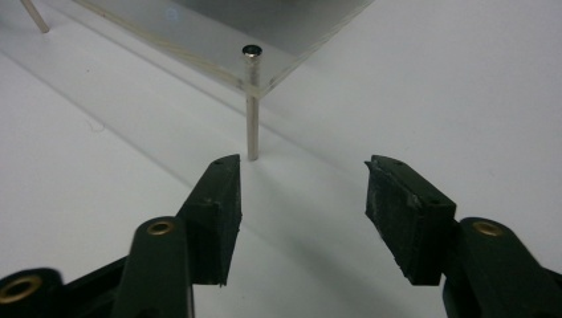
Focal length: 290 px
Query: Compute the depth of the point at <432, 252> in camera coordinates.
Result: 7.1 cm
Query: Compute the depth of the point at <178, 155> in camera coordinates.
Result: 17.1 cm
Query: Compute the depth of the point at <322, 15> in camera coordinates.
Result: 22.9 cm
